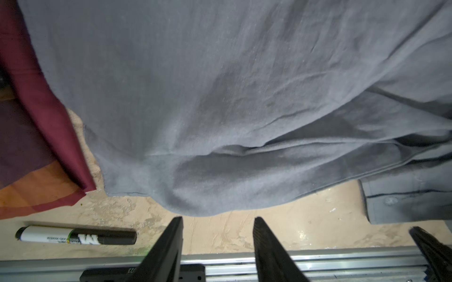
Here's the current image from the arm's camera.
(1) Hand placement for shoving the marker at 33,233 toward the gripper: left or right side of it, from the camera's view?
a: right
b: left
Solution: b
(2) The marker at 33,233 would fall on which page of a book spread, right or left, if the image is printed mirrored?
a: left
b: right
Solution: b
